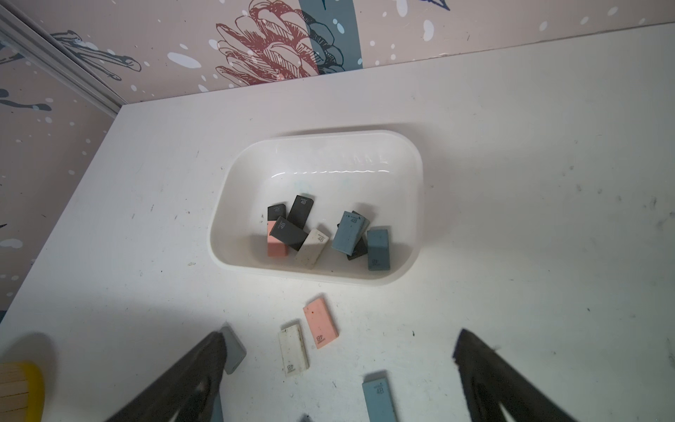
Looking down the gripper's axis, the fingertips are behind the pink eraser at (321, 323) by 12.2 centimeters.
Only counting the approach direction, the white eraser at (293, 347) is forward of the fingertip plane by 10.8 centimeters.
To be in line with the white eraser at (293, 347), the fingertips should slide 5.2 centimeters to the left.
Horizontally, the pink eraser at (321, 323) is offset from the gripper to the left.
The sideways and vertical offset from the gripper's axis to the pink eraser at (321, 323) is 2.1 centimeters to the left and 13.9 centimeters down.
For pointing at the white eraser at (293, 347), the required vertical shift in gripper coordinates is down.
